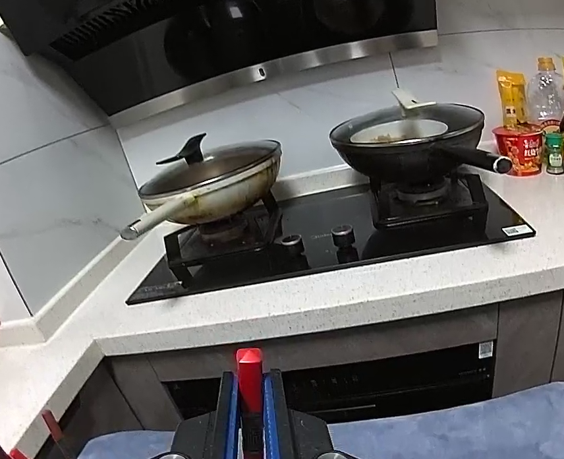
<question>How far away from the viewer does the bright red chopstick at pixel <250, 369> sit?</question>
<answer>10.7 centimeters.</answer>
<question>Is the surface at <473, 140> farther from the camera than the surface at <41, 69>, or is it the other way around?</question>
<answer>The surface at <41, 69>.</answer>
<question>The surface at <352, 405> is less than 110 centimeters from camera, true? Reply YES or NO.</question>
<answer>YES.</answer>
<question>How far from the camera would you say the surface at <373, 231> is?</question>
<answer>75.5 centimeters.</answer>
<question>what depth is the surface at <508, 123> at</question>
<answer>93.5 centimeters.</answer>
